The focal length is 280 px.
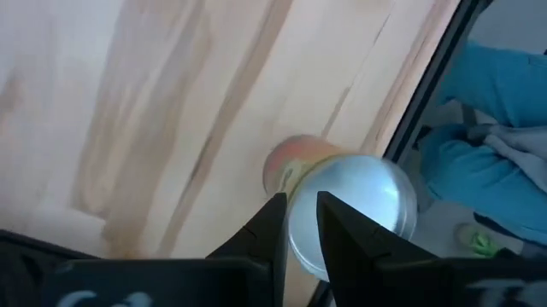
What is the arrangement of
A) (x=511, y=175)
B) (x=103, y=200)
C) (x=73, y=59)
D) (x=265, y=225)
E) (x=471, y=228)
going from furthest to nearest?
(x=471, y=228)
(x=511, y=175)
(x=103, y=200)
(x=73, y=59)
(x=265, y=225)

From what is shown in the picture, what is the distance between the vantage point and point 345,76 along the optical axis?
0.23m

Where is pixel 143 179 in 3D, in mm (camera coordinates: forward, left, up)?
(216, 104, -18)

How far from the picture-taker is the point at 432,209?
1.14 metres

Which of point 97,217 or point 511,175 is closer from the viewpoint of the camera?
point 97,217

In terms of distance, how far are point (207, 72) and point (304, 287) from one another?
0.21 meters

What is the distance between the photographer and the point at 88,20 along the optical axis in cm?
18.9

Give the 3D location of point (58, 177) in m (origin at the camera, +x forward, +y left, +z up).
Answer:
(0.204, 0.162, -0.016)

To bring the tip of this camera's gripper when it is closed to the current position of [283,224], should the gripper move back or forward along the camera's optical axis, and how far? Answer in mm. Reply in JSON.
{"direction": "back", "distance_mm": 33}

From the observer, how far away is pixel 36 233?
0.684 feet

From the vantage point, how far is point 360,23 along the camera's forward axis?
8.79 inches

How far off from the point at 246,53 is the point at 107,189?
0.15 metres

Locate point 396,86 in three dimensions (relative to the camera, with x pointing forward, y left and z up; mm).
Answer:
(240, -105, 61)

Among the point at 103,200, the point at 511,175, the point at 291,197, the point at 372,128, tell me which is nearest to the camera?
the point at 291,197

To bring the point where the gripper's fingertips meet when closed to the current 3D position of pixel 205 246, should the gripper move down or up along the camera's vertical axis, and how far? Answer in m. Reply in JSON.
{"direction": "down", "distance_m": 0.058}

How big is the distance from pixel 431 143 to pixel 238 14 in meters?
0.78

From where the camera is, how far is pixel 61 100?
195 mm

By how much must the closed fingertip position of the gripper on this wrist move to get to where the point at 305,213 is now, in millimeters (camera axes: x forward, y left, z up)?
(26, -4, -9)

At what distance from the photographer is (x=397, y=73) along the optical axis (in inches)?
9.36

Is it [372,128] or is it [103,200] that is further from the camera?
[372,128]

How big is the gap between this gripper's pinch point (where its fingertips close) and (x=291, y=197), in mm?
23

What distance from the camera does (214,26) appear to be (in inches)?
8.03

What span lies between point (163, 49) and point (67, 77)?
0.07m

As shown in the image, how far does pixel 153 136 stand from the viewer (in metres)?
0.21

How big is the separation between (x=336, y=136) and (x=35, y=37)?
0.23m

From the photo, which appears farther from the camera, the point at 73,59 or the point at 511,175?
the point at 511,175

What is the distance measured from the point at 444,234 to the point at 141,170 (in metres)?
1.30
